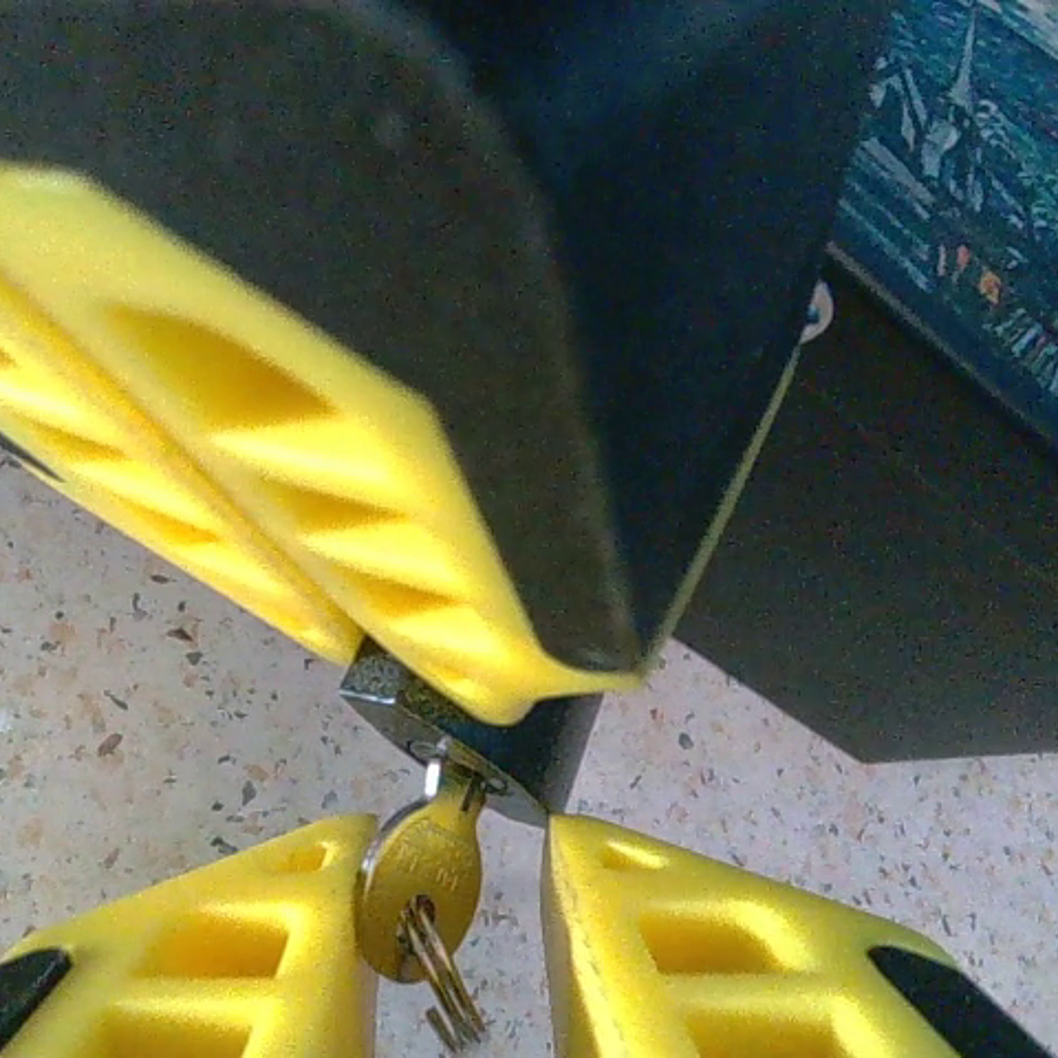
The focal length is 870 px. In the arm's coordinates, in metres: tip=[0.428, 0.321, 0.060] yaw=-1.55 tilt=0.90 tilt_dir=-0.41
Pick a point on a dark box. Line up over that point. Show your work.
Dark box: pixel (997, 245)
Spot straight below the gripper: (461, 858)
Gap right in the picture ≈ 0.052 m
Gap up in the picture ≈ 0.069 m
Picture right, in the arm's axes = (cos(yaw), sin(yaw)) = (cos(-1.55), sin(-1.55)) = (0.021, -1.000)
Picture up, in the arm's axes = (-sin(yaw), cos(yaw)) = (1.000, 0.021)
Move = gap right * picture right + gap up * picture up = 0.052 * (0.021, -1.000) + 0.069 * (1.000, 0.021) = (0.070, -0.051) m
New position = tip + move = (0.428, 0.321) + (0.070, -0.051) = (0.498, 0.270) m
Distance to move = sqrt(0.070^2 + (-0.051)^2) = 0.087 m
Lined up to begin with (within 0.02 m)? 0.087 >= 0.02, so no
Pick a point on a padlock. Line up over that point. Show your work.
Padlock: pixel (479, 748)
Spot straight below the gripper: (461, 858)
Gap right in the picture ≈ -0.006 m (measured in the arm's xy plane; from this camera angle, the point appears right of the landing spot)
Gap up in the picture ≈ 0.010 m
Picture right, in the arm's axes = (cos(yaw), sin(yaw)) = (cos(-1.55), sin(-1.55)) = (0.021, -1.000)
Picture up, in the arm's axes = (-sin(yaw), cos(yaw)) = (1.000, 0.021)
Move = gap right * picture right + gap up * picture up = -0.006 * (0.021, -1.000) + 0.010 * (1.000, 0.021) = (0.010, 0.006) m
New position = tip + move = (0.428, 0.321) + (0.010, 0.006) = (0.438, 0.327) m
Distance to move = sqrt(0.010^2 + 0.006^2) = 0.012 m
Lined up to begin with (within 0.02 m)? 0.012 < 0.02, so yes
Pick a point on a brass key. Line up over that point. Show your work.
Brass key: pixel (419, 880)
Spot straight below the gripper: (461, 858)
Gap right in the picture ≈ -0.009 m
Gap up in the picture ≈ -0.002 m
Picture right, in the arm's axes = (cos(yaw), sin(yaw)) = (cos(-1.55), sin(-1.55)) = (0.021, -1.000)
Picture up, in the arm's axes = (-sin(yaw), cos(yaw)) = (1.000, 0.021)
Move = gap right * picture right + gap up * picture up = -0.009 * (0.021, -1.000) + (-0.002) * (1.000, 0.021) = (-0.002, 0.009) m
New position = tip + move = (0.428, 0.321) + (-0.002, 0.009) = (0.426, 0.330) m
Distance to move = sqrt((-0.002)^2 + 0.009^2) = 0.009 m
Lined up to begin with (within 0.02 m)? 0.009 < 0.02, so yes
